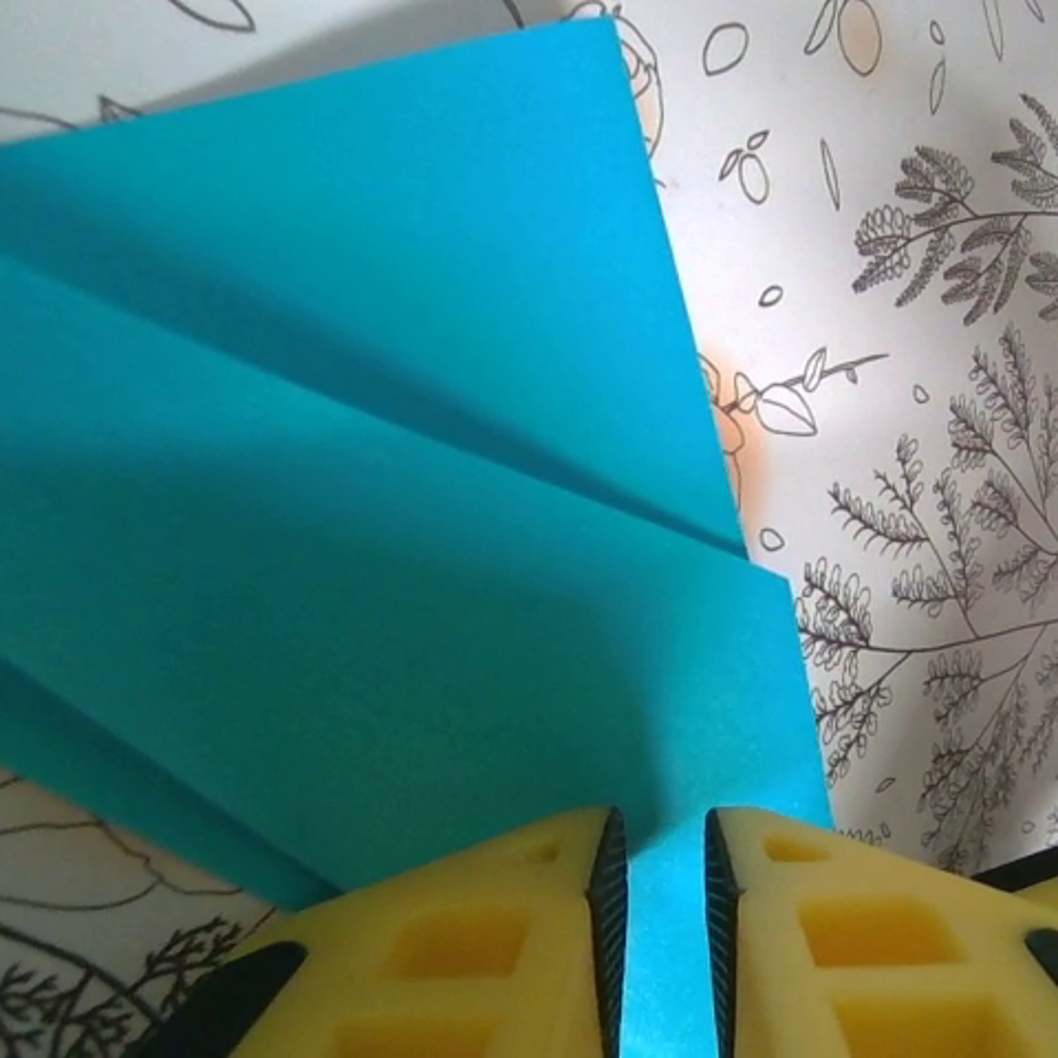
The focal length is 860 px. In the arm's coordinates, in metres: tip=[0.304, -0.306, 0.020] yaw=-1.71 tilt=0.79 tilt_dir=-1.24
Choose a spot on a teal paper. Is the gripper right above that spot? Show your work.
Teal paper: pixel (397, 649)
Where the gripper would land: (641, 833)
Offset right in the picture ≈ -0.027 m
Offset up in the picture ≈ 0.027 m
Picture right, in the arm's axes = (cos(yaw), sin(yaw)) = (cos(-1.71), sin(-1.71)) = (-0.139, -0.990)
Picture up, in the arm's axes = (-sin(yaw), cos(yaw)) = (0.990, -0.139)
Move = offset right · picture right + offset up · picture up = -0.027 · (-0.139, -0.990) + 0.027 · (0.990, -0.139) = (0.030, 0.023) m
Goal = tip + move = (0.304, -0.306) + (0.030, 0.023) = (0.334, -0.283) m
Distance to move = √(0.030² + 0.023²) = 0.038 m
Lined up (within 0.02 m)? 0.038 ≥ 0.02, so no
